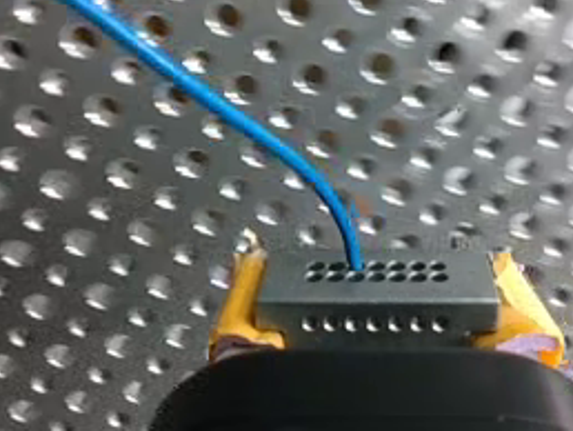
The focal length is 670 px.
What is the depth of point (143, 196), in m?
0.20
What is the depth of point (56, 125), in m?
0.19
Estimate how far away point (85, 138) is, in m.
0.20
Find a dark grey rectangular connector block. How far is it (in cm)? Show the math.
Position in the image: (420, 301)
Endpoints: (258, 298), (498, 298)
Size in pixels = 498 - 258 = 240 px
Physical size ≈ 4.1 cm
Distance from the camera = focal length × physical size / size in pixels = 670 × 4.1 / 240 = 11.4 cm
